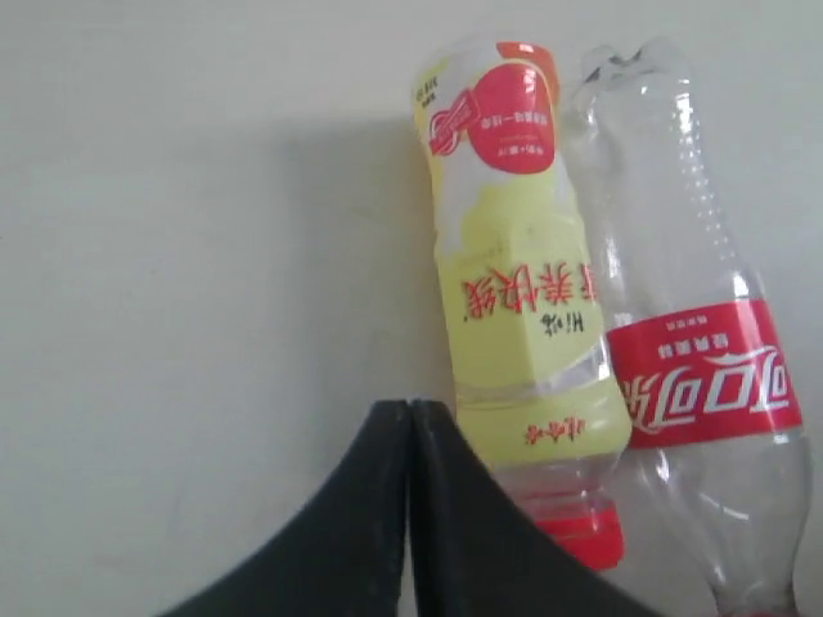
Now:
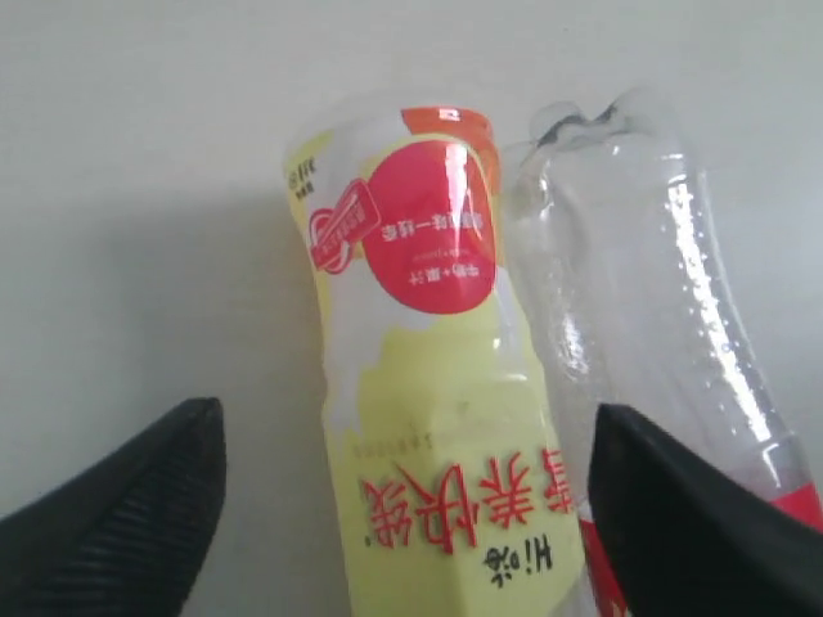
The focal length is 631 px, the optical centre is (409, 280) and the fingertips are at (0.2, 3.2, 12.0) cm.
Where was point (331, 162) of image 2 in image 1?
[448, 79]
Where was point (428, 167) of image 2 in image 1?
[512, 81]
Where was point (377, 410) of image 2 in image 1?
[475, 234]
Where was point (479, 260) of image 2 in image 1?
[543, 144]
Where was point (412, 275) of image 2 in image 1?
[500, 150]
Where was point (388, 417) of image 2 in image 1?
[482, 236]
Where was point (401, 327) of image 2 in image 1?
[492, 182]
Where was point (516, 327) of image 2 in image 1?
[566, 189]
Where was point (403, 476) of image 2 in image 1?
[491, 271]
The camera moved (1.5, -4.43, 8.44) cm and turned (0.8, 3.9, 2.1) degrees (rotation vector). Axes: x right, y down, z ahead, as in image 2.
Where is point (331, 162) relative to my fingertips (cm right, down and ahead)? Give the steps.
Match in image 1: (448, 79)
Lens distortion: small
Corrected for the turn = (448, 79) rotated by (-0.8, -3.9, -2.1) degrees = (398, 88)
Disparity in y = 88 - 162 = -74 px
Pixels from centre = 88 - 280 = -192 px
Depth = (focal length × move down - pixels from centre × move ahead) / disparity = (631 × (-4.43) - (-192) × 8.44) / (-74) = (-2795.33 - (-1620.48)) / (-74) = -1174.85 / (-74) = 15.9 cm
Right of the camera = (x - centre x) × depth / focal length = (331 - 409) × 15.9 / 631 = -2.0 cm
Down from the camera = (y - centre y) × depth / focal length = (162 - 280) × 15.9 / 631 = -3.0 cm
From the fingertips = (right, down, depth) - fingertips = (-2.0, -3.0, 15.9) - (0.2, 3.2, 12.0) = (-2.2, -6.2, 3.9) cm
Between the fingers? no
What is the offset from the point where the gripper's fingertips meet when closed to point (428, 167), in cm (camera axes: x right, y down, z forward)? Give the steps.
Match in image 1: (512, 81)
Lens distortion: small
Corrected for the turn = (512, 81) rotated by (-0.8, -3.9, -2.1) degrees = (461, 89)
Disparity in y = 89 - 167 = -78 px
Pixels from centre = 89 - 280 = -191 px
Depth = (focal length × move down - pixels from centre × move ahead) / disparity = (631 × (-4.43) - (-191) × 8.44) / (-78) = (-2795.33 - (-1612.04)) / (-78) = -1183.29 / (-78) = 15.2 cm
Right of the camera = (x - centre x) × depth / focal length = (428 - 409) × 15.2 / 631 = 0.5 cm
Down from the camera = (y - centre y) × depth / focal length = (167 - 280) × 15.2 / 631 = -2.7 cm
From the fingertips = (right, down, depth) - fingertips = (0.5, -2.7, 15.2) - (0.2, 3.2, 12.0) = (0.3, -5.9, 3.2) cm
Between the fingers? no
